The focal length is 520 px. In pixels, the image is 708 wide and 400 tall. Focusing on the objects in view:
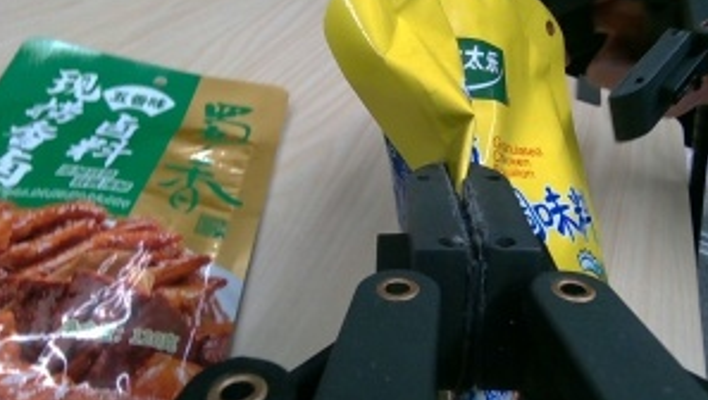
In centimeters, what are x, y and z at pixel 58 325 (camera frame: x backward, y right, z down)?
(-21.3, -11.3, 4.8)

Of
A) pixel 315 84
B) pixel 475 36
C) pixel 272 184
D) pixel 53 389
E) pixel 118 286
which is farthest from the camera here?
pixel 315 84

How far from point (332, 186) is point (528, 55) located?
0.161 meters

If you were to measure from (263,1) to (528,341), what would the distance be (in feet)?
1.478

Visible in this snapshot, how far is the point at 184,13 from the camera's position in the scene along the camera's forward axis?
1.415ft

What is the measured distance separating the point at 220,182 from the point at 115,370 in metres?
0.112

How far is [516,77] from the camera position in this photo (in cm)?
15.5

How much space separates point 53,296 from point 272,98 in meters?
0.179

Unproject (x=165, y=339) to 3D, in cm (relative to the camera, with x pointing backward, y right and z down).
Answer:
(-21.8, -7.4, 5.5)

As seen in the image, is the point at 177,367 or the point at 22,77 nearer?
the point at 177,367

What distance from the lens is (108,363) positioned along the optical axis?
207 millimetres

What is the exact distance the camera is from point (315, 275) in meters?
0.257

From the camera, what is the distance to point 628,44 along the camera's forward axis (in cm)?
24.6

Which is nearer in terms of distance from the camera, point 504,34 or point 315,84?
point 504,34

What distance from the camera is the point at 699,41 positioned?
0.188 meters

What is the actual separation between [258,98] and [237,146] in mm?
50

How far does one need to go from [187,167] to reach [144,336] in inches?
4.09

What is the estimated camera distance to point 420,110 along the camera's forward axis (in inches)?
4.56

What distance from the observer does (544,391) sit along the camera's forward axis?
72 millimetres

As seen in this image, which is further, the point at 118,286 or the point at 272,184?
the point at 272,184

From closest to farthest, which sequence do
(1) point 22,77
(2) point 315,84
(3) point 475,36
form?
(3) point 475,36 < (1) point 22,77 < (2) point 315,84

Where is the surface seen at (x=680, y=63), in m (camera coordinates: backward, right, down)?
(-0.191, 0.131, -0.055)

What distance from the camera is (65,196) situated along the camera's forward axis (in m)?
0.260
